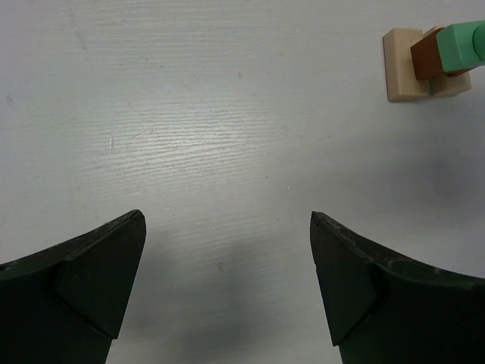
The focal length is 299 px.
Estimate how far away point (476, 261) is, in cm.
27.3
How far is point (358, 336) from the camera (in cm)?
8.9
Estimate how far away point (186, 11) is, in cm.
23.2
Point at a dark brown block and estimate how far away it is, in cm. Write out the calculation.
Pixel: (427, 59)
Opposite edges: (427, 33), (433, 77)
Size in pixels = √((433 - 427)² + (77 - 33)²) = 44 px
Actual size ≈ 3.6 cm
Depth = focal length · actual size / size in pixels = 299 · 3.6 / 44 = 24.5 cm
